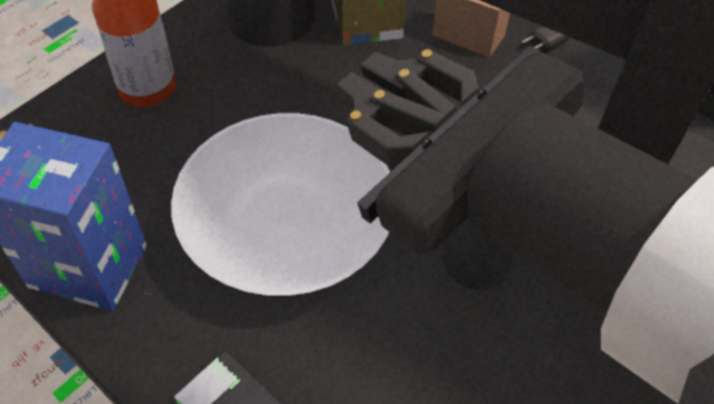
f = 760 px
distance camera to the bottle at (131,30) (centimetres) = 62
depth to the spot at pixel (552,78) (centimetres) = 32
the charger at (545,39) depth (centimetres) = 74
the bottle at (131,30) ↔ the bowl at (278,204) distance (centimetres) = 19
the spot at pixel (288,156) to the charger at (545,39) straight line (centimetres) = 28
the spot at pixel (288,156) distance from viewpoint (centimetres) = 65
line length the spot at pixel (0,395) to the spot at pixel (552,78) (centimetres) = 119
